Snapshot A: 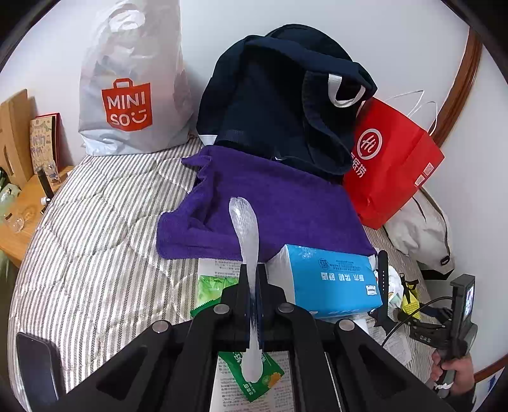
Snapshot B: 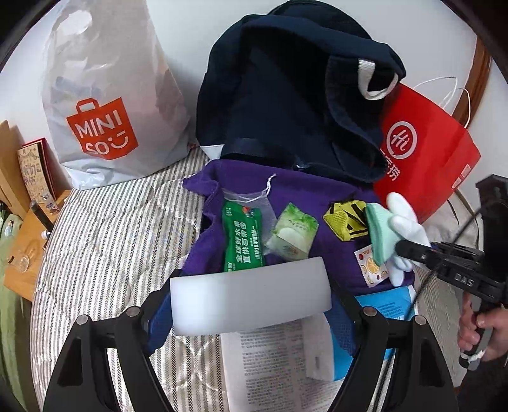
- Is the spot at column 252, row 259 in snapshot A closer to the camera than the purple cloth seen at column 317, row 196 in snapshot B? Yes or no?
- yes
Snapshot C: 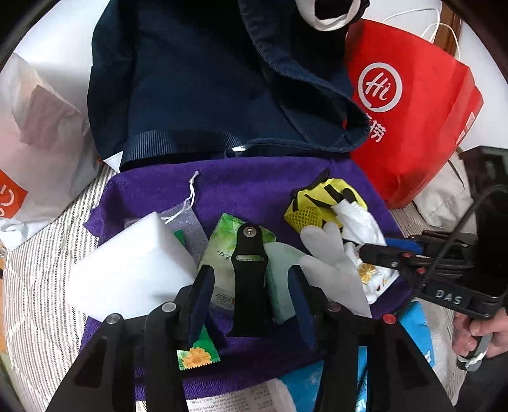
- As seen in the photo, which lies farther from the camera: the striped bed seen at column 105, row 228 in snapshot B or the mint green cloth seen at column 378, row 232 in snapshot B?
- the striped bed
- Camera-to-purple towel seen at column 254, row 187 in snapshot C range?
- about 0.224 m
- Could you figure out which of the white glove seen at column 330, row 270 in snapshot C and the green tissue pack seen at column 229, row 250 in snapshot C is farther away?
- the green tissue pack
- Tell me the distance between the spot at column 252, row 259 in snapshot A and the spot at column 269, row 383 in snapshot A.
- about 0.158 m
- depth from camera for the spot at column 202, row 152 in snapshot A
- about 0.330 m
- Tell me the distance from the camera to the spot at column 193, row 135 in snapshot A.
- about 0.420 m
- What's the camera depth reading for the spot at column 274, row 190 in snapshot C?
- about 0.229 m
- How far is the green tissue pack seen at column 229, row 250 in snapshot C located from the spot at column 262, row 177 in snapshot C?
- about 0.109 m
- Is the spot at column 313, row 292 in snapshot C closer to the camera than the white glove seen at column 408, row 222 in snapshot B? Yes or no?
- yes
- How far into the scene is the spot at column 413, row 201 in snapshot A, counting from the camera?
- about 0.397 m
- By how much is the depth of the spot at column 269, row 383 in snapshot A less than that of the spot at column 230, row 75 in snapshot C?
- 0.045 m
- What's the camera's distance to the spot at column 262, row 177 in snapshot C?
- about 0.224 m
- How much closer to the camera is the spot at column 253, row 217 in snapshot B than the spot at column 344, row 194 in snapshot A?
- 0.158 m
